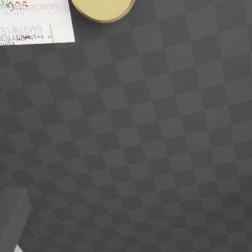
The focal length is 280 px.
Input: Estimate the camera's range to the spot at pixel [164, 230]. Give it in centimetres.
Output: 59.5 cm
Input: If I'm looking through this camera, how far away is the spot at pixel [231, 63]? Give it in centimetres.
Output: 40.0 cm
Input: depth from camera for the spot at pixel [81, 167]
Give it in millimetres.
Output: 524 mm
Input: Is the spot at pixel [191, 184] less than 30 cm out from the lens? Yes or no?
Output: no
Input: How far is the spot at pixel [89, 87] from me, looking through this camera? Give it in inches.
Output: 17.3 in
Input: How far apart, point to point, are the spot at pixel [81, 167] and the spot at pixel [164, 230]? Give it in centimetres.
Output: 23.5 cm
